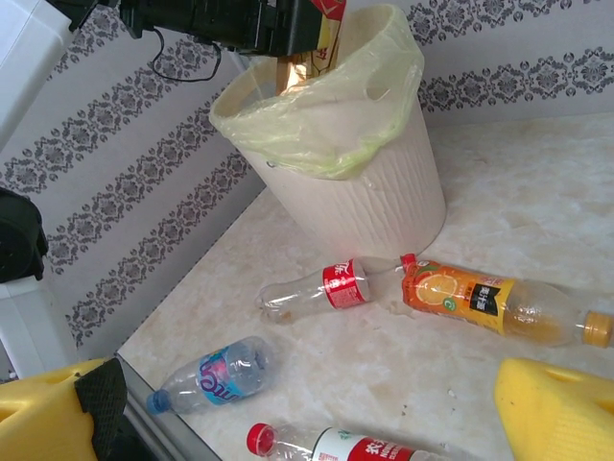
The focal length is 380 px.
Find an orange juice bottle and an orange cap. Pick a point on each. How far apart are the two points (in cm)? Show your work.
Orange juice bottle: at (531, 311), depth ~ 36.7 cm
Orange cap: at (598, 324), depth ~ 33.5 cm
Offset in the image plane ~ 4.1 cm
Depth offset = 36.7 - 33.5 = 3.2 cm
Distance = sqrt(offset in the image plane**2 + depth offset**2) = sqrt(4.1**2 + 3.2**2) = 5.2 cm
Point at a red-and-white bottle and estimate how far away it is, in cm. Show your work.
Position in the image: (359, 280)
Opposite edges: (331, 266), (344, 308)
Size in pixels = sqrt((344 - 331)**2 + (308 - 266)**2) = 44 px
Physical size ~ 6.1 cm
Distance from the camera = focal length * physical size / size in pixels = 380 * 6.1 / 44 = 52.7 cm
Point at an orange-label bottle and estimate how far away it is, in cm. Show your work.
Position in the image: (436, 288)
Opposite edges: (403, 283), (504, 306)
Size in pixels = sqrt((504 - 403)**2 + (306 - 283)**2) = 104 px
Physical size ~ 11.4 cm
Distance from the camera = focal length * physical size / size in pixels = 380 * 11.4 / 104 = 41.7 cm
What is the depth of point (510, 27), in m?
0.570
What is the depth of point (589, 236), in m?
0.447
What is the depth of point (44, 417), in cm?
6.7
